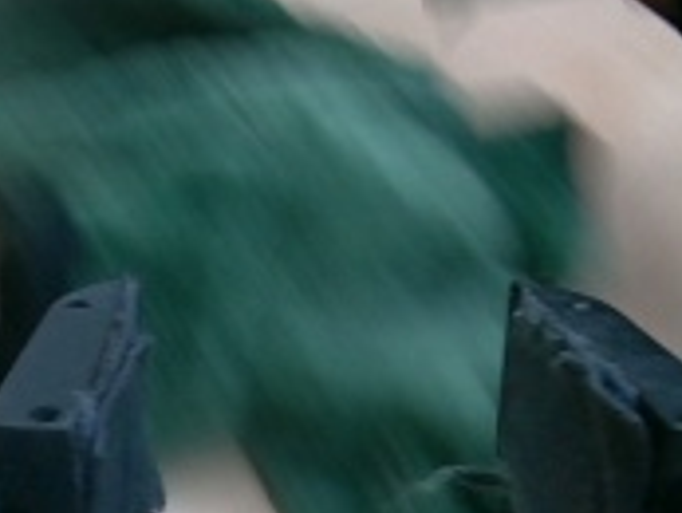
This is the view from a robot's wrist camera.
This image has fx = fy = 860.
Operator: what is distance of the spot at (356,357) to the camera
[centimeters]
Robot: 18.9 cm.
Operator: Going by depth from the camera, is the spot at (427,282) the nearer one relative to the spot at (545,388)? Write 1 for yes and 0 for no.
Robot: 0
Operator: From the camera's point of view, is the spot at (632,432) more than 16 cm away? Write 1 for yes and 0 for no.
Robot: 0
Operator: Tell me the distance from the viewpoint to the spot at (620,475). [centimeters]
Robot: 8.0 cm.
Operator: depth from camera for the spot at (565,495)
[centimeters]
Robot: 9.1 cm.
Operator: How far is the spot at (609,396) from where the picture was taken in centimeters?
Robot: 8.3 cm.
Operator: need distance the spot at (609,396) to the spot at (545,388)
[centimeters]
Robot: 1.3 cm.
